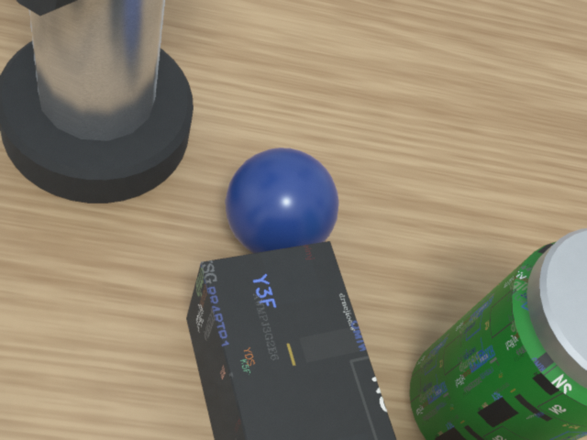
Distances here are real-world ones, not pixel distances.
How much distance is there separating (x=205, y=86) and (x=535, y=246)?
0.818 ft

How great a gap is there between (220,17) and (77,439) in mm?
312

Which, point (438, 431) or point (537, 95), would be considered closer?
point (438, 431)

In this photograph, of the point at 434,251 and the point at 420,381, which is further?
the point at 434,251

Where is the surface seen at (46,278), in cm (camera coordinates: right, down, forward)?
(-14.0, 3.3, 42.7)

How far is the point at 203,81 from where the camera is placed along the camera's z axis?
519mm

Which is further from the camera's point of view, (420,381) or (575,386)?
(420,381)

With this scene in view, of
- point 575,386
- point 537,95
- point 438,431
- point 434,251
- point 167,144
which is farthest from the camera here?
point 537,95

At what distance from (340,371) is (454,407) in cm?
7.0

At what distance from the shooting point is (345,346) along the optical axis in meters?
0.364

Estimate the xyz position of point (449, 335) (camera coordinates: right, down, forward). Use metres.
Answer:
(0.082, 0.061, 0.399)

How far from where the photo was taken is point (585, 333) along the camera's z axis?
1.000ft

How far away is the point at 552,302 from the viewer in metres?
0.308

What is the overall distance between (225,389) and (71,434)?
93 mm

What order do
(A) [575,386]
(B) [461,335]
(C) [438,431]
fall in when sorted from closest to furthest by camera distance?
(A) [575,386] < (B) [461,335] < (C) [438,431]

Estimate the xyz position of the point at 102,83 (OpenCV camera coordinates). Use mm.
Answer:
(-100, -71, 394)

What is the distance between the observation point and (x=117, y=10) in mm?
351

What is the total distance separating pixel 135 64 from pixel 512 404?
0.249 m

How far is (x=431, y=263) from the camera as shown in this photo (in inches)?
19.22

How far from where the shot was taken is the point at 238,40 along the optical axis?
1.784ft

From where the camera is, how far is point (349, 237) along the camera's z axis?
48.4 centimetres

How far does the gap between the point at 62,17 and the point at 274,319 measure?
0.570 ft

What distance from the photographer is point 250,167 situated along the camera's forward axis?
42.6cm
